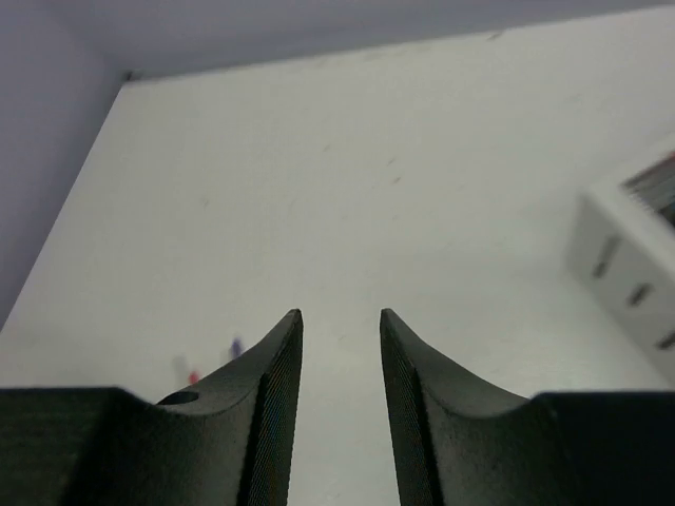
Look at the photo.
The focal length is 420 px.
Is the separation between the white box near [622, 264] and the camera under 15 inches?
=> yep
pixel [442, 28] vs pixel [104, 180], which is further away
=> pixel [104, 180]
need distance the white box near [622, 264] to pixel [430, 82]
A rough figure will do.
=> 13 inches
